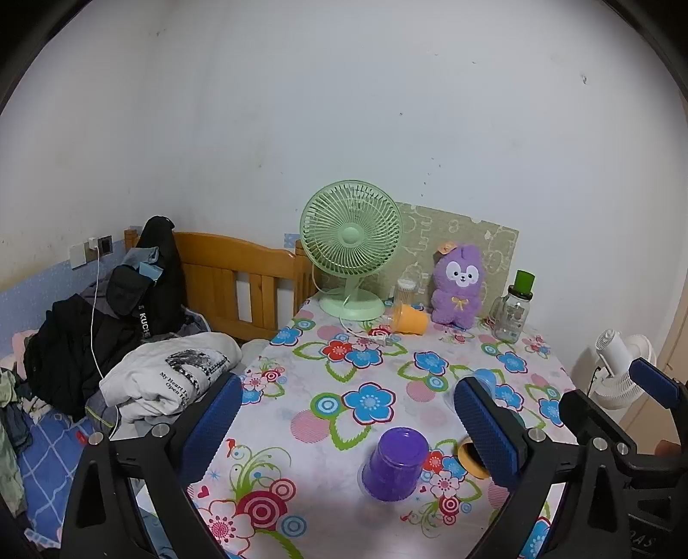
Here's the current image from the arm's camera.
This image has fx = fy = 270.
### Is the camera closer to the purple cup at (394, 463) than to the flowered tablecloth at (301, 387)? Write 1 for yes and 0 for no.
1

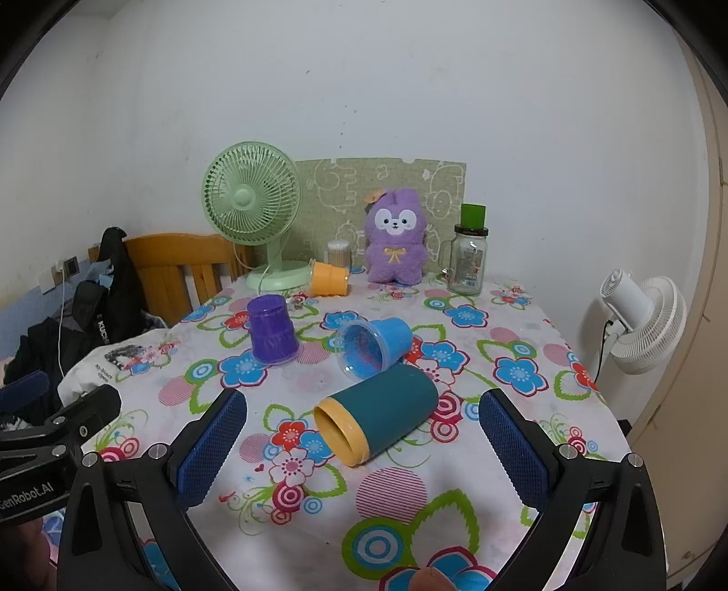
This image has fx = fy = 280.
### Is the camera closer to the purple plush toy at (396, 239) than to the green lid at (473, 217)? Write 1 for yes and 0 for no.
0

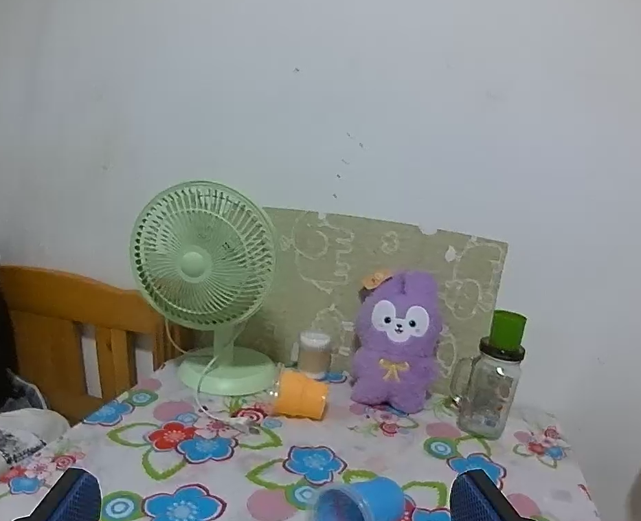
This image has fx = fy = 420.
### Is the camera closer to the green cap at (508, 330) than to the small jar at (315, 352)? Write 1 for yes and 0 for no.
1

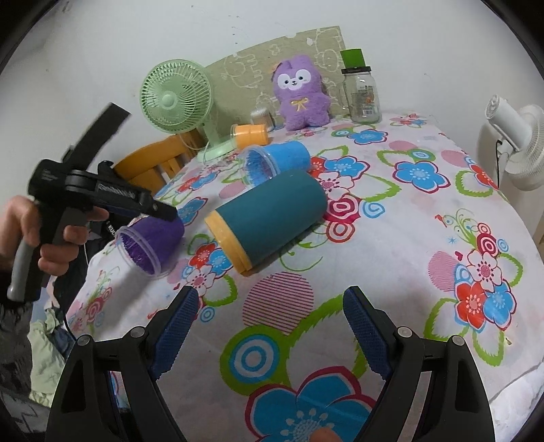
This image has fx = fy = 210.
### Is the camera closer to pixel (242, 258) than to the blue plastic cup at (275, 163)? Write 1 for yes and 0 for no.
1

